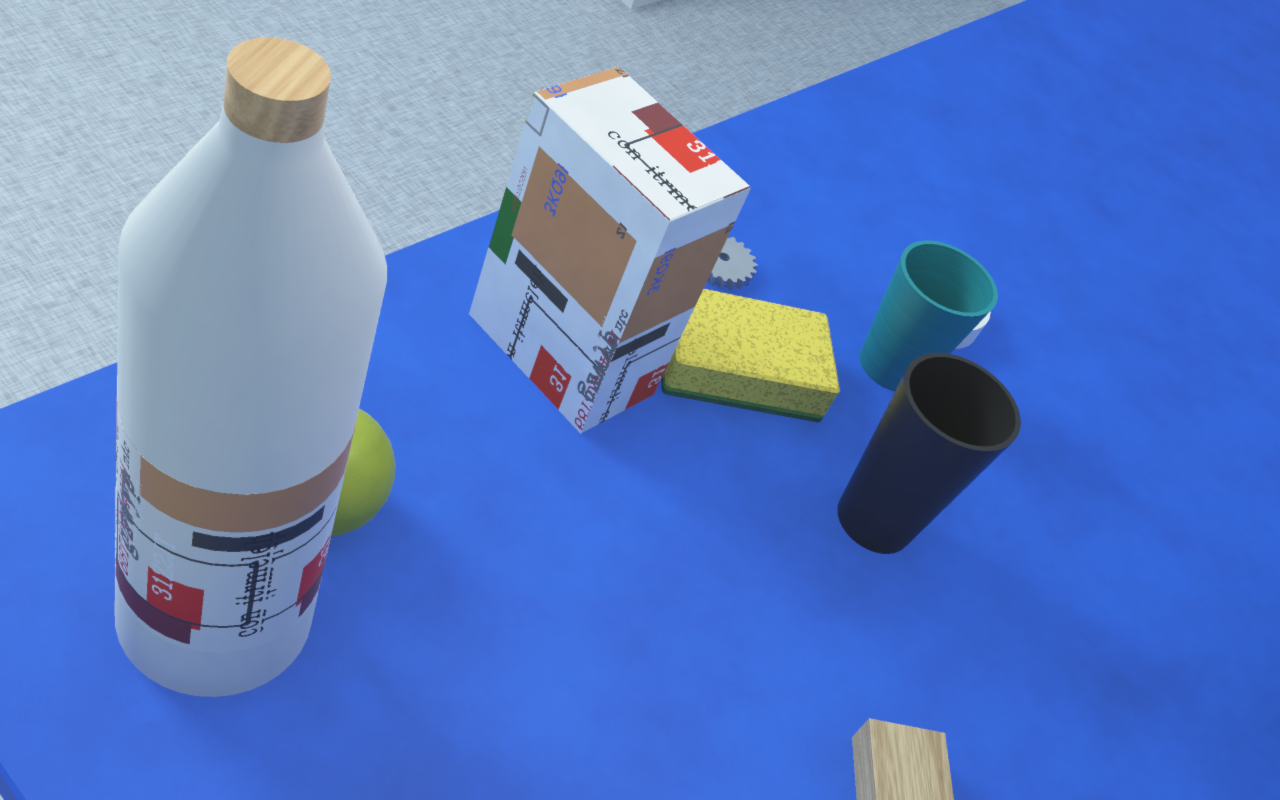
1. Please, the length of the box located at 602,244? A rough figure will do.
Approx. 18 centimetres.
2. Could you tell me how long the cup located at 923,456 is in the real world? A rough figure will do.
Approx. 12 centimetres.
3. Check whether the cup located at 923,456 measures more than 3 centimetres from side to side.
Yes.
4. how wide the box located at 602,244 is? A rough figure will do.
Approx. 12 centimetres.
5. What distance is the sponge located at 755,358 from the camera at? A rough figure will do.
Approx. 79 centimetres.
